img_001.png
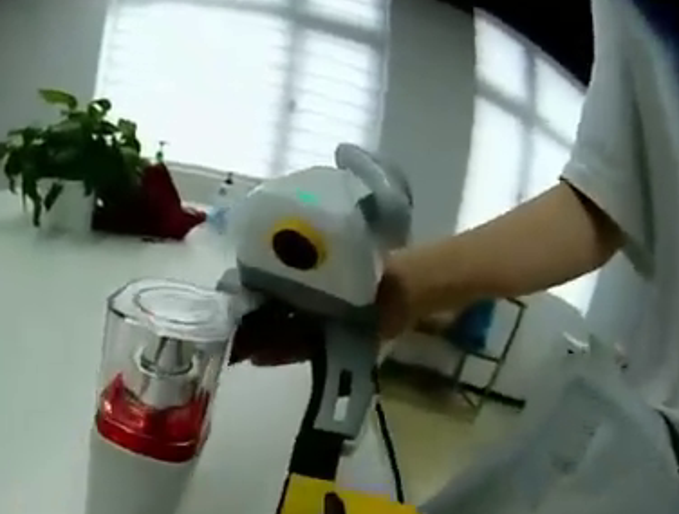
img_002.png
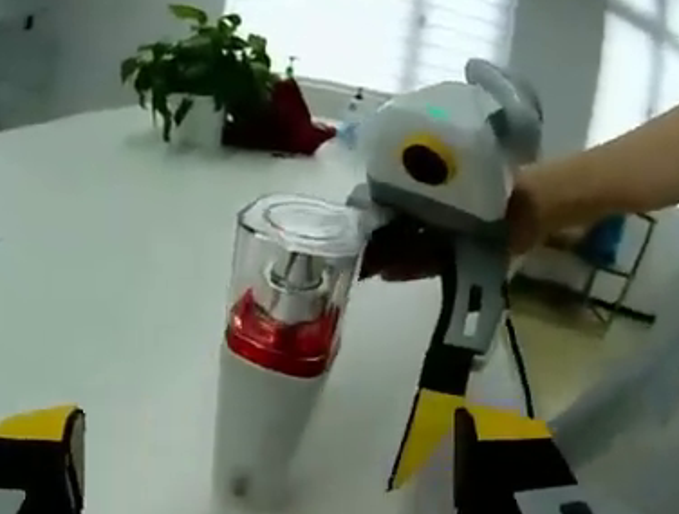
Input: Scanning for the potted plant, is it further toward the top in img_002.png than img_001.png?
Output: yes
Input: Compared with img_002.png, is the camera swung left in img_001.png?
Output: no
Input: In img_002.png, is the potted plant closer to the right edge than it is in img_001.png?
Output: yes
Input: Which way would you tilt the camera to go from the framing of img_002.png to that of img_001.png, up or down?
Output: up
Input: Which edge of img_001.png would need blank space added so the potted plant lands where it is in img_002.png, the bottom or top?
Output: bottom
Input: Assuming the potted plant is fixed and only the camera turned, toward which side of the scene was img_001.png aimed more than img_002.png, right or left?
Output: right
